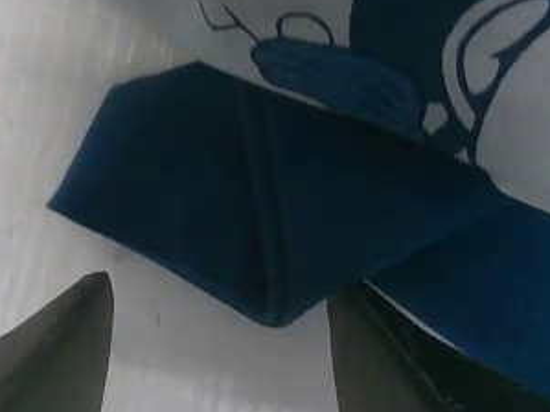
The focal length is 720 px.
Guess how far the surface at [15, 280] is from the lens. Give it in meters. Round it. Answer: ~0.16 m
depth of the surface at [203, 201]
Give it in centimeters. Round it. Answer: ~15 cm
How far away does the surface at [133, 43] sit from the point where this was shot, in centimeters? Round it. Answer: ~15 cm
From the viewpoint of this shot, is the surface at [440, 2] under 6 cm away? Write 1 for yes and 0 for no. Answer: 0
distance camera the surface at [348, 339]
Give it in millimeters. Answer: ~131 mm
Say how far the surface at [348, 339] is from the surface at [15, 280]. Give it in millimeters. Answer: ~81 mm
